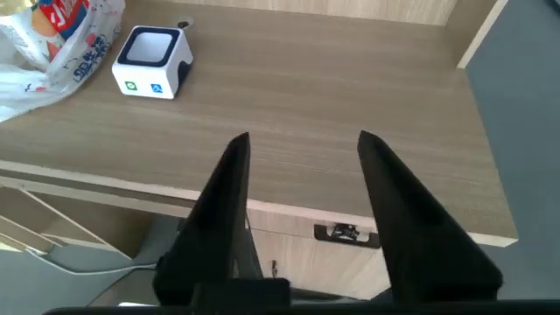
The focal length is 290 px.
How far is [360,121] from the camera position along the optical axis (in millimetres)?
447

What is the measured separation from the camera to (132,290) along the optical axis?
922mm

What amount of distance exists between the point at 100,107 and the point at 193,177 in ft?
0.769

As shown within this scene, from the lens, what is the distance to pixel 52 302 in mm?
901

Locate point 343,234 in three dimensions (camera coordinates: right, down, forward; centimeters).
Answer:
(9.5, 11.8, 42.5)

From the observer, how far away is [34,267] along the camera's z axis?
0.959 metres

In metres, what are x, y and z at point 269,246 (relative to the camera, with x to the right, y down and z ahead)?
(-0.021, 0.187, 0.590)

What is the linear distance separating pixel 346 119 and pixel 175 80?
0.293 meters

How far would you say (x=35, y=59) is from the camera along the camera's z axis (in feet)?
1.543

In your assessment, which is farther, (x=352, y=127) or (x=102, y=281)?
(x=102, y=281)

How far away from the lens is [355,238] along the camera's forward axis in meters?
0.445

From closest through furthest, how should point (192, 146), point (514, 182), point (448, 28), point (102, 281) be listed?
point (192, 146) < point (448, 28) < point (102, 281) < point (514, 182)

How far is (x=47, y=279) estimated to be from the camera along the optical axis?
3.074 ft

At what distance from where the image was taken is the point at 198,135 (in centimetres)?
43.7

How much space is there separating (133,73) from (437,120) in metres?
0.497

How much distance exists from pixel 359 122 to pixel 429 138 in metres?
0.108

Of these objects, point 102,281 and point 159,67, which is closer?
point 159,67

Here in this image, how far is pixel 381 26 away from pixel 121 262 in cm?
105.9

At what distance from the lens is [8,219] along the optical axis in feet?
2.770

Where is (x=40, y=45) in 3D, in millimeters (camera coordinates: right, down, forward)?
(-394, -183, 464)

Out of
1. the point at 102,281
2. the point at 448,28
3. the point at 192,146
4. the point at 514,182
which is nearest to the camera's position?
the point at 192,146

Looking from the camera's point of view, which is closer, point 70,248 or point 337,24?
point 337,24

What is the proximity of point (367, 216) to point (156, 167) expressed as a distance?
0.299 metres
